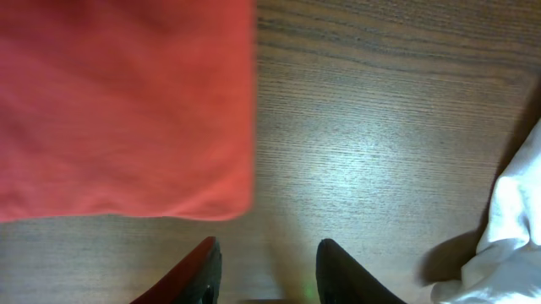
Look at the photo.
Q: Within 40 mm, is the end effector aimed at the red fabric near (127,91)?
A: nope
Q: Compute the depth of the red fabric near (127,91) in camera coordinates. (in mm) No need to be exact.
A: 185 mm
